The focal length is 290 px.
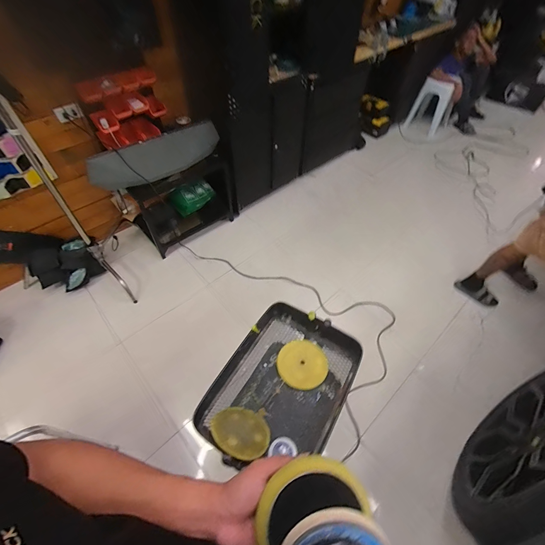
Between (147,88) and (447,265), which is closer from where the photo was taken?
(147,88)

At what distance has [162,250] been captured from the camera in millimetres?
2265

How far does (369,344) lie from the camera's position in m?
1.681

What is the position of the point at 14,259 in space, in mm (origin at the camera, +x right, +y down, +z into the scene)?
(-1595, -81, 1781)

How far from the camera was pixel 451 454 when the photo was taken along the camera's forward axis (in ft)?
4.276

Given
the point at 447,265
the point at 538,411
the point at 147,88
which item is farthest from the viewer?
the point at 447,265

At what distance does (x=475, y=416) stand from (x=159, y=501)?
1.606 meters

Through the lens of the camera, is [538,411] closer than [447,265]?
Yes

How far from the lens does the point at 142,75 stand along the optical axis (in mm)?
1548

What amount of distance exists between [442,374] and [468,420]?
9.12 inches

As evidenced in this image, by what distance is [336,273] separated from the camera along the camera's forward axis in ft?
6.419

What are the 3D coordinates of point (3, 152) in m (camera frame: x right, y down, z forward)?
(-1.453, -0.651, 1.557)

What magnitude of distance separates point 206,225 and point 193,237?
13.7 centimetres

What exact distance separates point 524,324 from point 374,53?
2.191 m

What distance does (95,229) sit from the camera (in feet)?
7.127

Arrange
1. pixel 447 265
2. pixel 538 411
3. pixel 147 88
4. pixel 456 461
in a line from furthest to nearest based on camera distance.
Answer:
pixel 447 265 → pixel 147 88 → pixel 456 461 → pixel 538 411

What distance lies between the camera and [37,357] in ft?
5.748

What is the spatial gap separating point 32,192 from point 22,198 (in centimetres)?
6.8

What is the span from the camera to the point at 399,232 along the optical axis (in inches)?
92.64

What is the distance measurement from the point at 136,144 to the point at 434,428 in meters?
2.200

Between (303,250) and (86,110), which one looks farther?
(303,250)

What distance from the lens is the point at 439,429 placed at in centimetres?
139.3

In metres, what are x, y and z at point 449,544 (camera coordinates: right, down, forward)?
(0.668, 1.026, 1.087)
